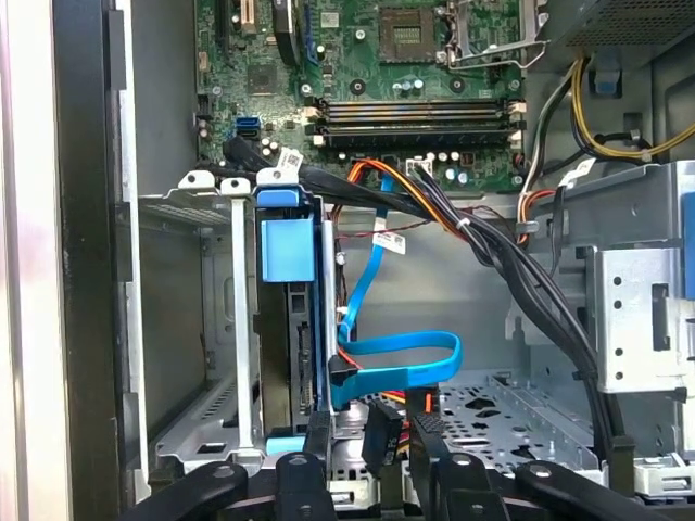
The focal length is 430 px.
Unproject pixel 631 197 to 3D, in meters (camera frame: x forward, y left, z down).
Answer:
(0.209, -0.140, -0.034)

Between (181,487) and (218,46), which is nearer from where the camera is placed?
(181,487)

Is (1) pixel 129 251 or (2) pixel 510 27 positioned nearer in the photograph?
(1) pixel 129 251

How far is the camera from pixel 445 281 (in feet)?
1.130

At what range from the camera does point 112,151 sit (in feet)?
0.546

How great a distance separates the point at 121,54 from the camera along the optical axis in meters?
0.168

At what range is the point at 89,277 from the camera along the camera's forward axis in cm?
16.4

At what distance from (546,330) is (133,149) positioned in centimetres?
21.0

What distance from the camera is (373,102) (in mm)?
317

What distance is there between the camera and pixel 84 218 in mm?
164

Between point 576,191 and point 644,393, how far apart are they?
114 mm

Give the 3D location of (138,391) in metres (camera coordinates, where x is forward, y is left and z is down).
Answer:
(0.172, 0.083, 0.050)

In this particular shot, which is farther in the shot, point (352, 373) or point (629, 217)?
point (629, 217)

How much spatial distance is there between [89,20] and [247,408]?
16.7 centimetres

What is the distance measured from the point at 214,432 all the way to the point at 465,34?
0.314m

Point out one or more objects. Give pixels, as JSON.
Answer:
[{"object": "blue data cable", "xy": [408, 377]}]

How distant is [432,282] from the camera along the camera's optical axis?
1.129 ft

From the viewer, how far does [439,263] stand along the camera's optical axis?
34.4 centimetres
